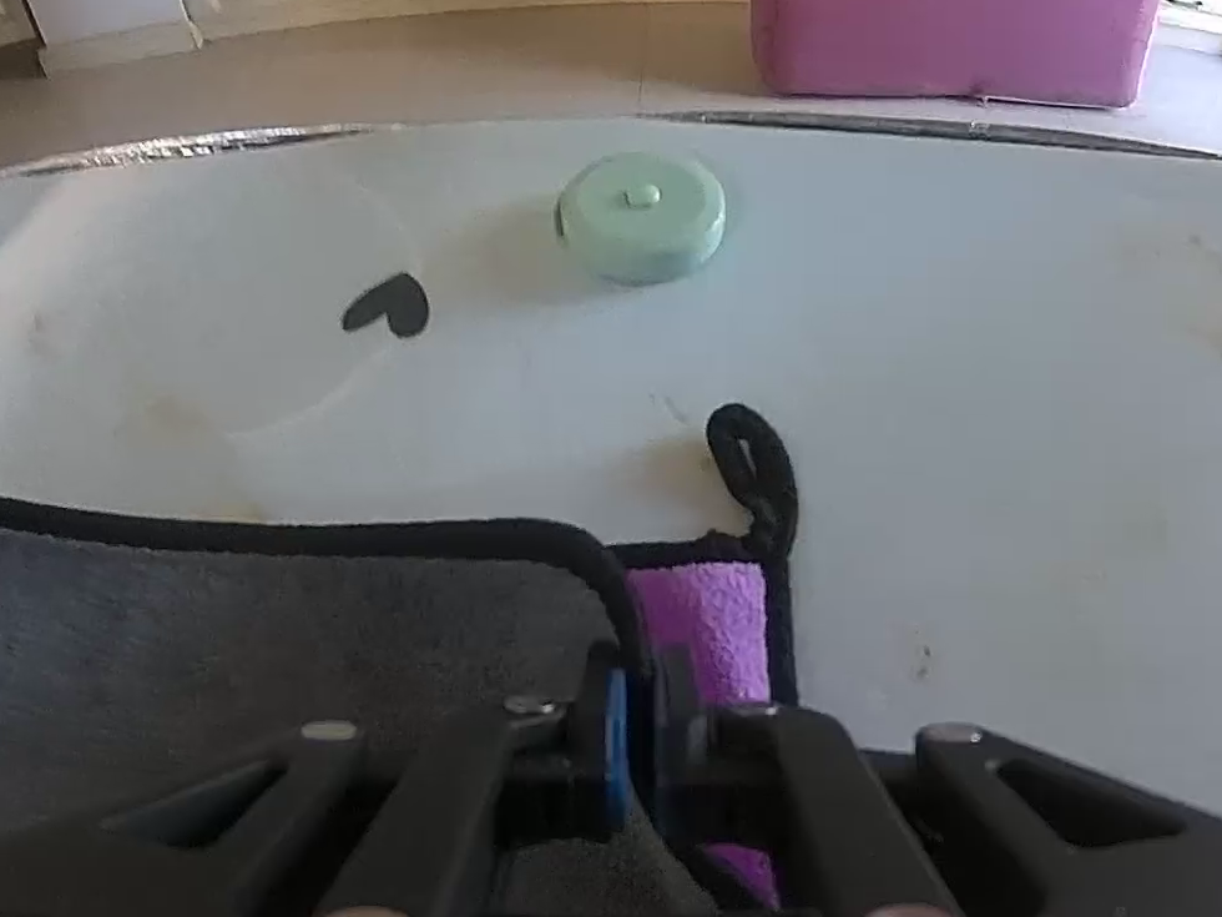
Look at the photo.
distance camera to the small round lid at (642,220): 26.8cm
the small round lid at (642,220) width across: 5.0cm
